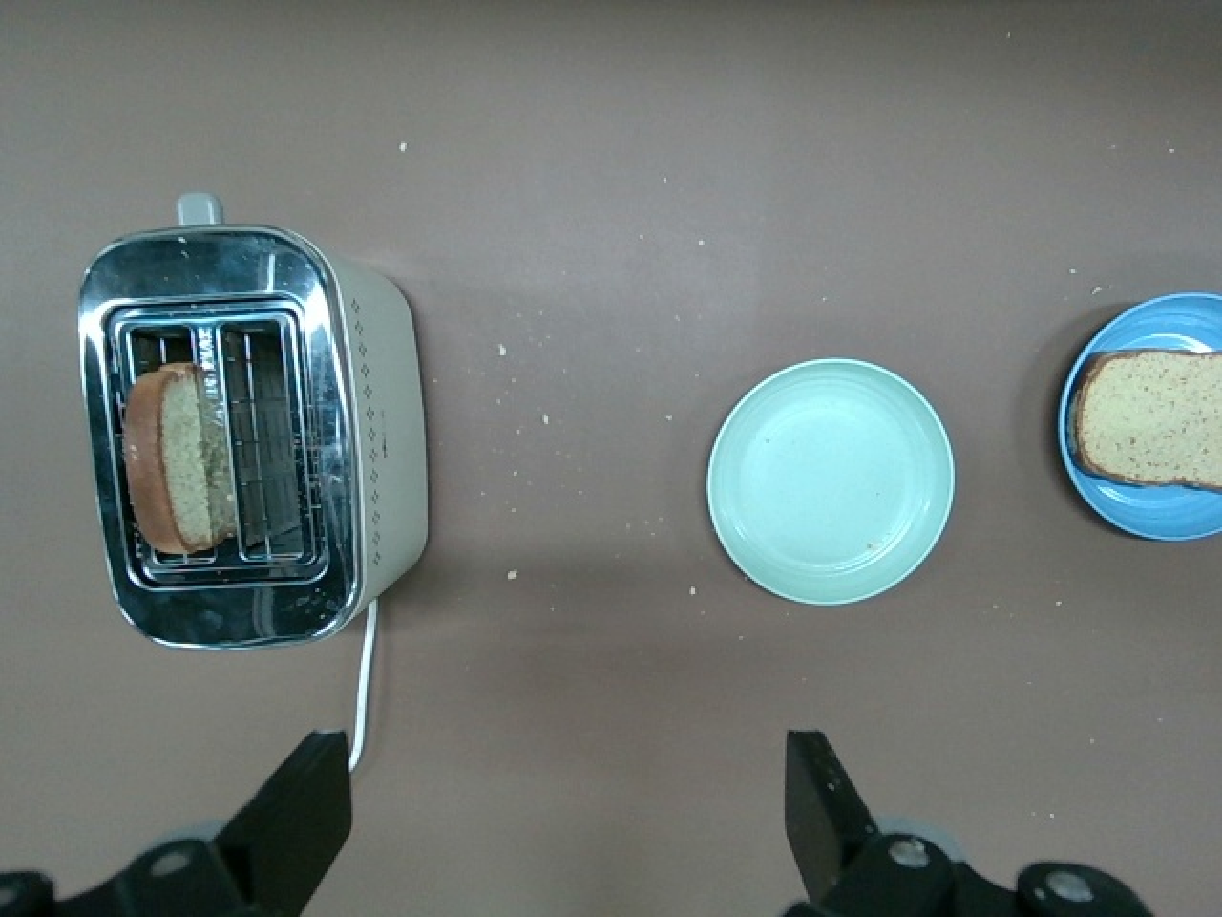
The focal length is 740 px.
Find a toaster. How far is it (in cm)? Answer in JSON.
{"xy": [298, 339], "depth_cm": 41.7}
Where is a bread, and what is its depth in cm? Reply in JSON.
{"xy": [176, 457], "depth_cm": 39.1}
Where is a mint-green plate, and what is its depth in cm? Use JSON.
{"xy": [833, 463], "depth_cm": 60.2}
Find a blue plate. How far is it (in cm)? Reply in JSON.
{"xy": [1180, 319], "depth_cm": 58.8}
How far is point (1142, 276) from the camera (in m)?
0.593
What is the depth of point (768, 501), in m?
0.603
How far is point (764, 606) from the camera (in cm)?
62.1
